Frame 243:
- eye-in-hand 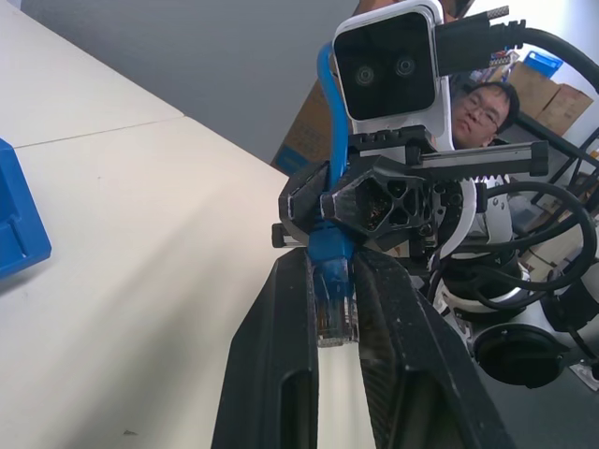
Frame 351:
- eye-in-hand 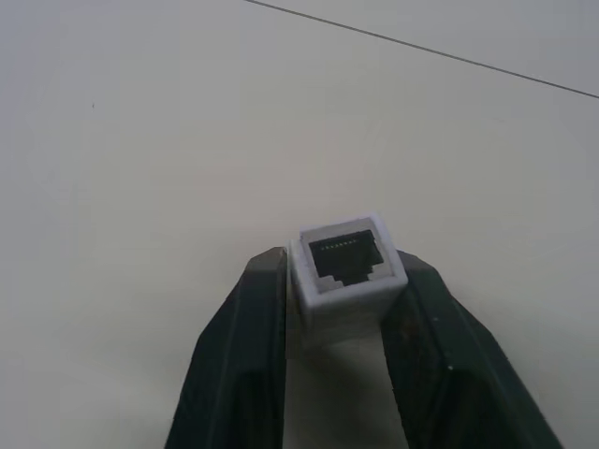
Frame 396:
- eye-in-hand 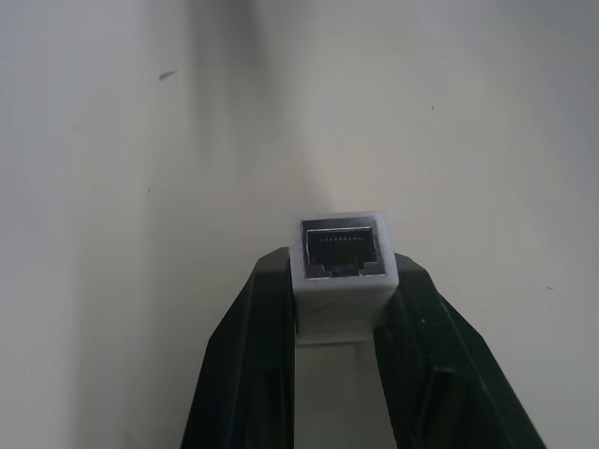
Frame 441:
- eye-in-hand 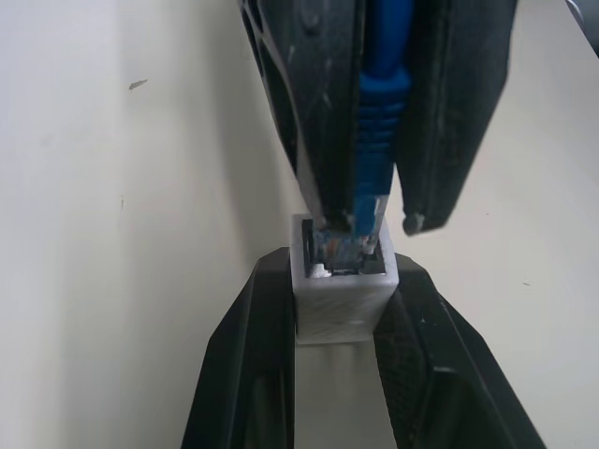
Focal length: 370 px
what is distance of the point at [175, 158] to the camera About 12.5 cm
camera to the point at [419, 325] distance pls About 6.3 cm
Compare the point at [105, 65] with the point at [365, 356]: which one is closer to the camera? The point at [365, 356]
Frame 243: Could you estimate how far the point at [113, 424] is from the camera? About 19.0 cm
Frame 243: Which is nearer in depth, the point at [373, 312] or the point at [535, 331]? The point at [373, 312]
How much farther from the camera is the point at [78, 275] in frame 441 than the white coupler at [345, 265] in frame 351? 3.0 cm
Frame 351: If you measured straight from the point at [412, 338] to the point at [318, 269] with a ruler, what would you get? About 2.3 cm
